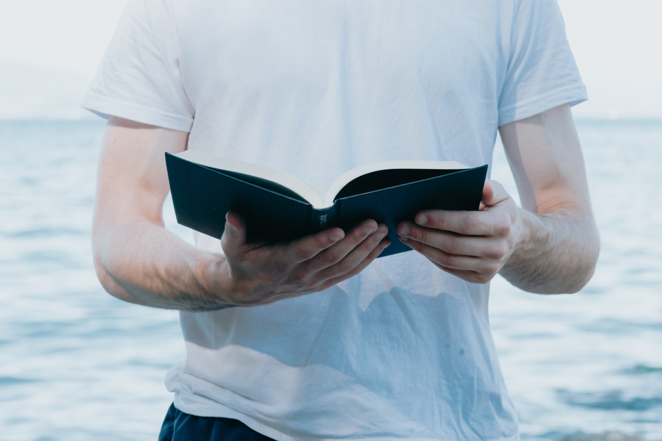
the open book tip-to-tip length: 260 mm
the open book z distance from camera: 748 mm
